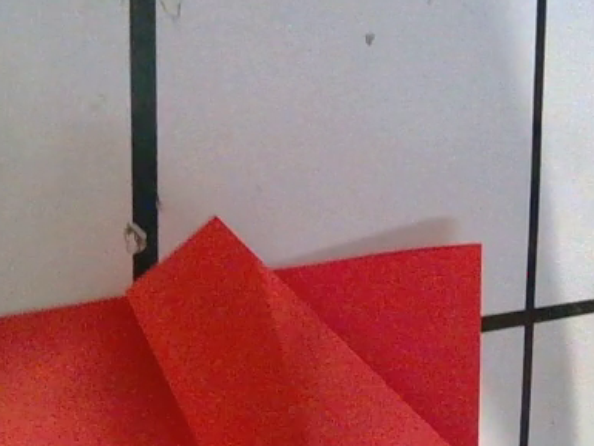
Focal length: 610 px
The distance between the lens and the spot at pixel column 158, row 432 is 9.0 centimetres.
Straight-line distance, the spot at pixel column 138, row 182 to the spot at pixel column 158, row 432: 3.8 centimetres.
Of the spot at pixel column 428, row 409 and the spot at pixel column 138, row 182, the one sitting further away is the spot at pixel column 428, row 409.
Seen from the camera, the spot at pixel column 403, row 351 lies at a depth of 11.9 centimetres.
